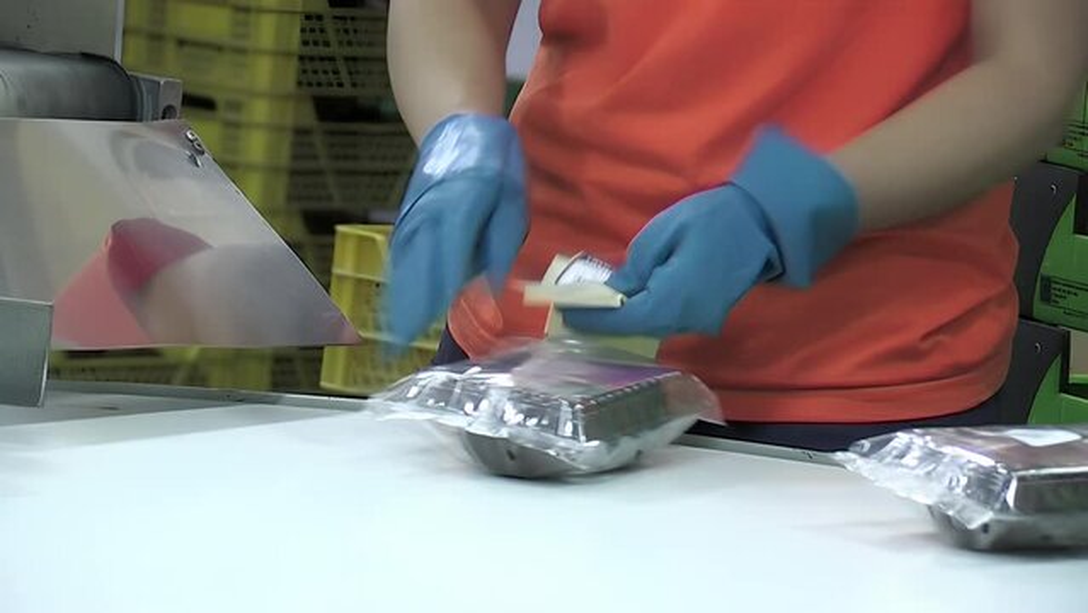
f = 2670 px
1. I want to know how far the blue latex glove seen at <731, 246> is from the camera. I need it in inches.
76.4 in
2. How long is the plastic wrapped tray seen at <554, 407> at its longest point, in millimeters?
233 mm
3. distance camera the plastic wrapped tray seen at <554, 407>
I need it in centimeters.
177.1 cm
